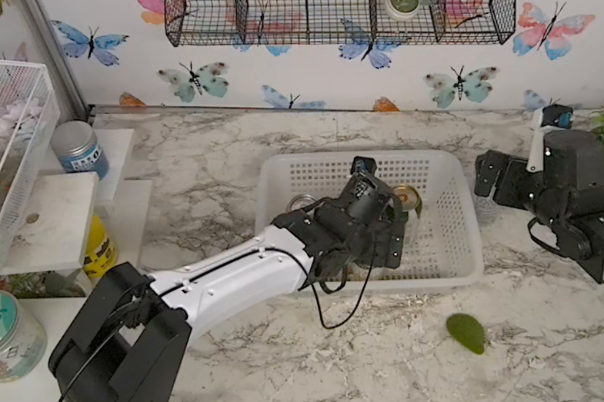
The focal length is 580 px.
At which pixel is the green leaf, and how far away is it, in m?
(469, 333), 0.911 m
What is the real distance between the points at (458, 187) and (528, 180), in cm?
23.1
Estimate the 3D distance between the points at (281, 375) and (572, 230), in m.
0.486
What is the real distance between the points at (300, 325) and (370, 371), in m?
0.131
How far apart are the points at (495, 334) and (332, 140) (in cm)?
48.6
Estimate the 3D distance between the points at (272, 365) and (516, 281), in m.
0.428
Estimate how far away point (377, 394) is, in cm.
86.2
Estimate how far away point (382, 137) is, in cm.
119.1
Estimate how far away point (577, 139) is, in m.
0.666
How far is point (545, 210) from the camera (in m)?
0.705
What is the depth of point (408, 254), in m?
1.009
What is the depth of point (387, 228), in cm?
80.0
